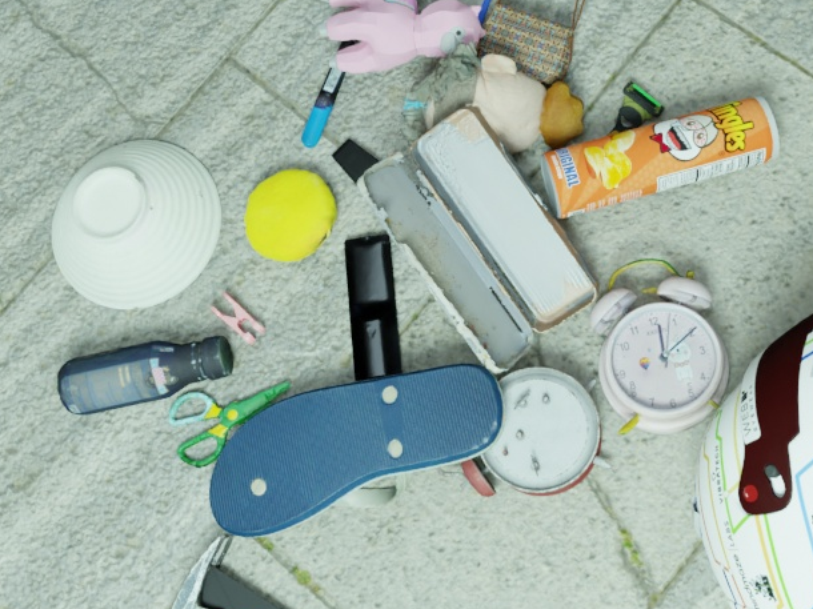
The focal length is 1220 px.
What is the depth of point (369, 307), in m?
1.149
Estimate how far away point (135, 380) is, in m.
1.125
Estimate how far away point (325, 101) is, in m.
1.224
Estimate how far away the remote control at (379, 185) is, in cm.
119.8
